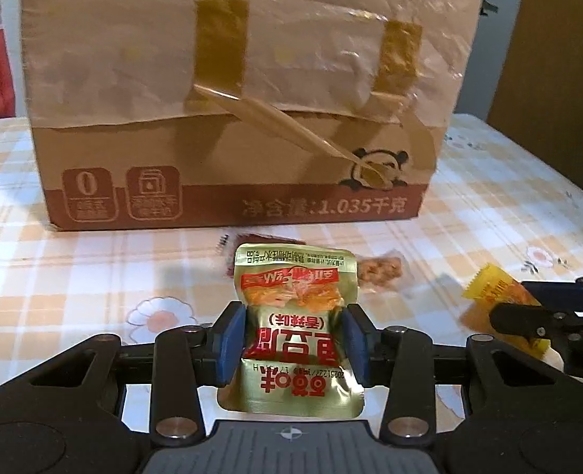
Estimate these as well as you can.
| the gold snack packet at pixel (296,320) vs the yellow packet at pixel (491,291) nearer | the gold snack packet |
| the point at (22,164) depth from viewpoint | 304 millimeters |
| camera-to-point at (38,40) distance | 161 millimeters |
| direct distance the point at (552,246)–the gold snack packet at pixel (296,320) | 296 millimeters |
